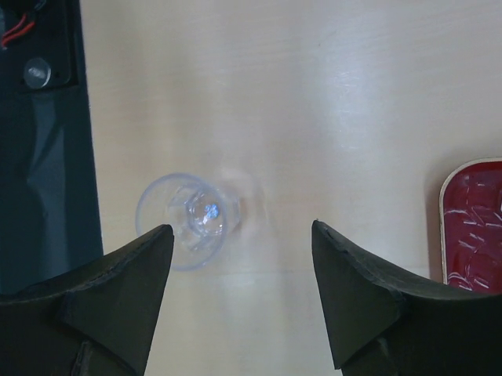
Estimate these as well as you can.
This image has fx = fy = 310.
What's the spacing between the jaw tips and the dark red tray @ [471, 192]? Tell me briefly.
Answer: Around 18.1 centimeters, I'd say.
